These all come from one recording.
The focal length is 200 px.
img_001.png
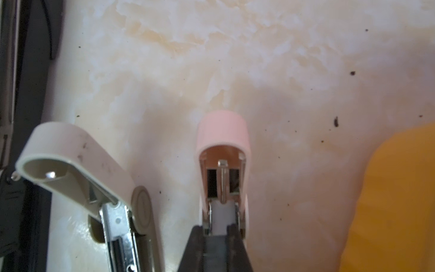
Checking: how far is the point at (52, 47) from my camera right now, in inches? 5.6
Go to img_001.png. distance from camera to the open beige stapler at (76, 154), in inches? 3.0
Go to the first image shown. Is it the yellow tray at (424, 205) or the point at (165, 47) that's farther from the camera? point at (165, 47)
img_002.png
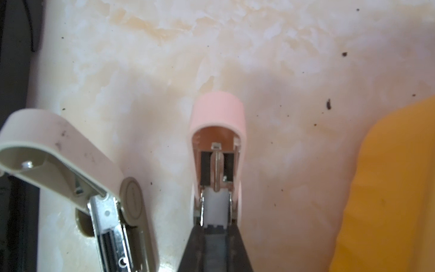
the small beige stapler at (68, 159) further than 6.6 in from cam no
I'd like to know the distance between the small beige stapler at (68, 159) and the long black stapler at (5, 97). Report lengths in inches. 3.5
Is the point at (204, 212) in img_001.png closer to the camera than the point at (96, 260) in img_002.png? yes
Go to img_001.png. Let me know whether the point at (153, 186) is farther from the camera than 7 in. no
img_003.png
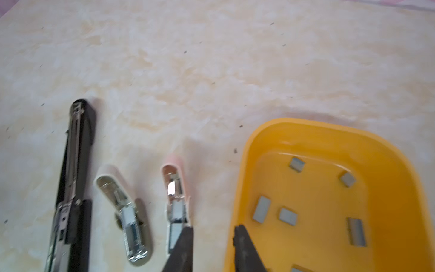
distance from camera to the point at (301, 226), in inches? 9.4
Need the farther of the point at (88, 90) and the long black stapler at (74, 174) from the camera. point at (88, 90)
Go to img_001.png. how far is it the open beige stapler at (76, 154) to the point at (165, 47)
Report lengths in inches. 4.0
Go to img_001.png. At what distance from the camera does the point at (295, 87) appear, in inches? 5.6
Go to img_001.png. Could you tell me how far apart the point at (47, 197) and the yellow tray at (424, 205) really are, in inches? 8.0
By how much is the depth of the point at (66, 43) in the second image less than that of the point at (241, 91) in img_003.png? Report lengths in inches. 6.9
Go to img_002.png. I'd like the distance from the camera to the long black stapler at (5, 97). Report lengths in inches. 4.6
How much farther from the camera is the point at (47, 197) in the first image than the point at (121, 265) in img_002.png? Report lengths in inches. 0.9
